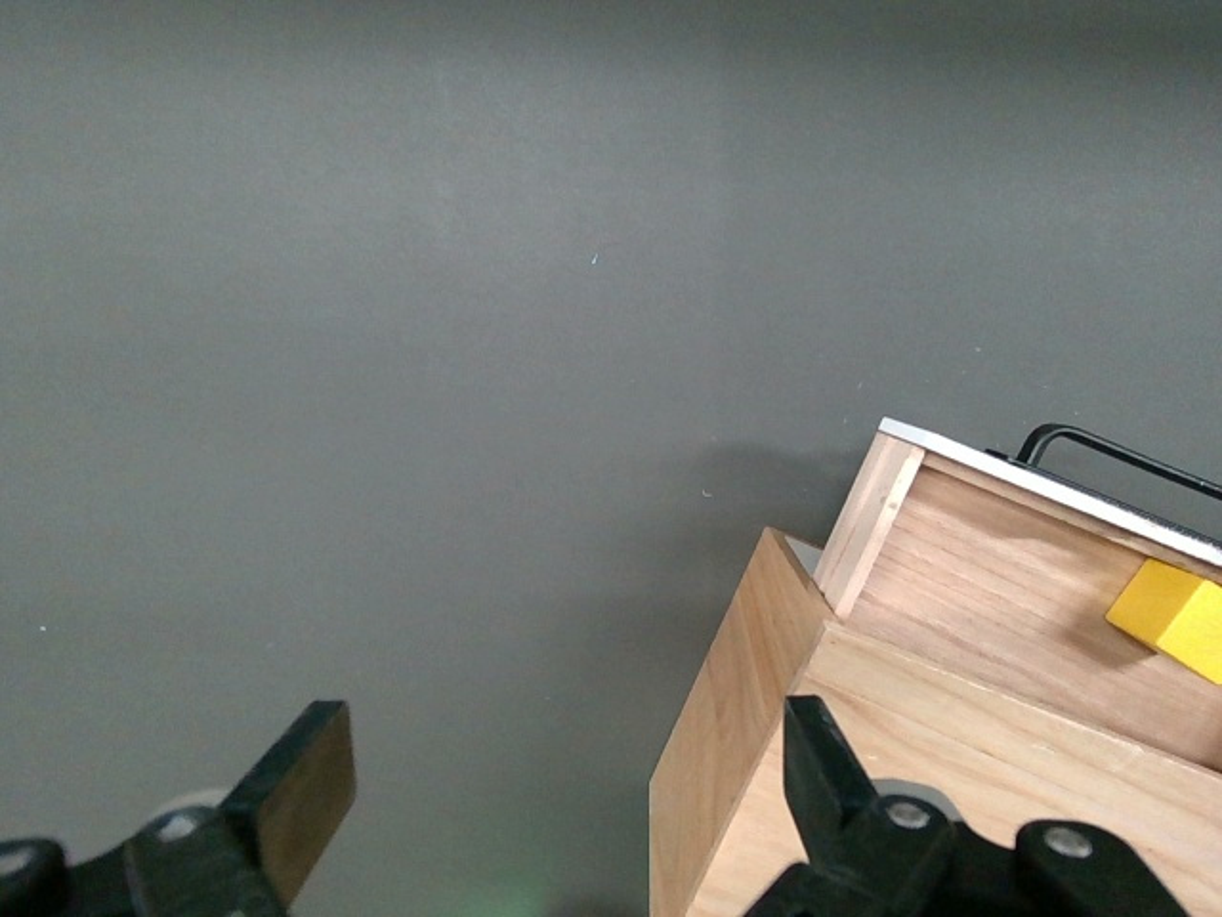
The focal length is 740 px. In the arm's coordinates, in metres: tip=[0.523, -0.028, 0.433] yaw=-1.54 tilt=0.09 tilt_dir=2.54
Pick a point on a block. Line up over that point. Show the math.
Block: pixel (1169, 621)
Going straight down, the gripper lands at: (632, 457)
Gap right in the image ~ 0.315 m
Gap up in the image ~ -0.075 m
Image right, in the arm's axes = (cos(yaw), sin(yaw)) = (cos(-1.54), sin(-1.54)) = (0.031, -1.000)
Image up, in the arm's axes = (-sin(yaw), cos(yaw)) = (1.000, 0.031)
Move = gap right * image right + gap up * image up = 0.315 * (0.031, -1.000) + (-0.075) * (1.000, 0.031) = (-0.065, -0.317) m
New position = tip + move = (0.523, -0.028) + (-0.065, -0.317) = (0.458, -0.345) m
Length of the move = sqrt((-0.065)**2 + (-0.317)**2) = 0.324 m
Lined up already (within 0.02 m)? 0.324 >= 0.02, so no
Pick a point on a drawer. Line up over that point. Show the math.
Drawer: pixel (1032, 574)
Going straight down, the gripper lands at: (632, 457)
Gap right in the image ~ 0.257 m
Gap up in the image ~ -0.059 m
Image right, in the arm's axes = (cos(yaw), sin(yaw)) = (cos(-1.54), sin(-1.54)) = (0.031, -1.000)
Image up, in the arm's axes = (-sin(yaw), cos(yaw)) = (1.000, 0.031)
Move = gap right * image right + gap up * image up = 0.257 * (0.031, -1.000) + (-0.059) * (1.000, 0.031) = (-0.051, -0.259) m
New position = tip + move = (0.523, -0.028) + (-0.051, -0.259) = (0.472, -0.287) m
Length of the move = sqrt((-0.051)**2 + (-0.259)**2) = 0.264 m
Lined up already (within 0.02 m)? 0.264 >= 0.02, so no
